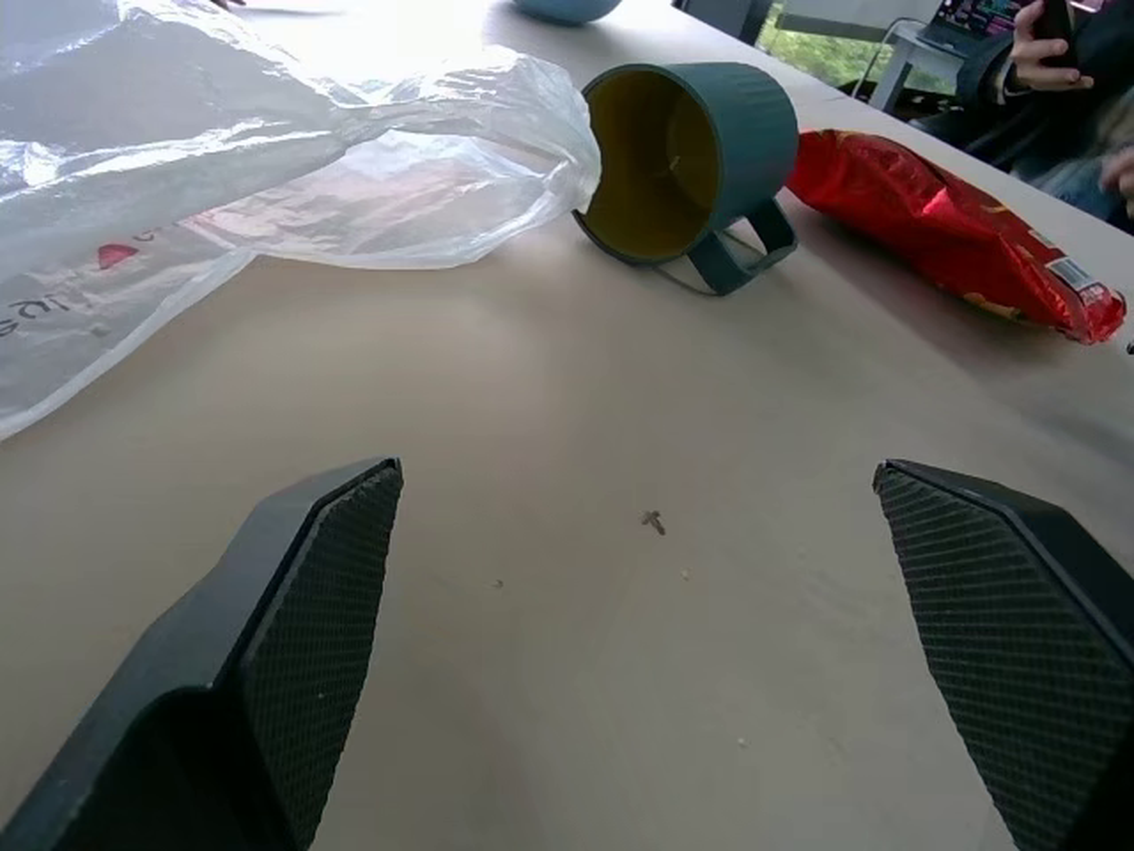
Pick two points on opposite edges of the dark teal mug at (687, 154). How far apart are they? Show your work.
True span ≈ 7.0 cm
Endpoints: (686, 253), (689, 64)
Span in pixels = √((689 - 686)² + (253 - 64)²) = 189 px
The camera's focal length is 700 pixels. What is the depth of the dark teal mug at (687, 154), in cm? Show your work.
Depth = focal length × true span / span in pixels = 700 × 7.0 / 189 = 25.9 cm
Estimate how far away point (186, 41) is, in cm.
18.5
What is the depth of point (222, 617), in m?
0.06
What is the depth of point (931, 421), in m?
0.26
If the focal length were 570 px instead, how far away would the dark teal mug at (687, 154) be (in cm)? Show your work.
Depth = focal length × true span / span in pixels = 570 × 7.0 / 189 = 21.1 cm
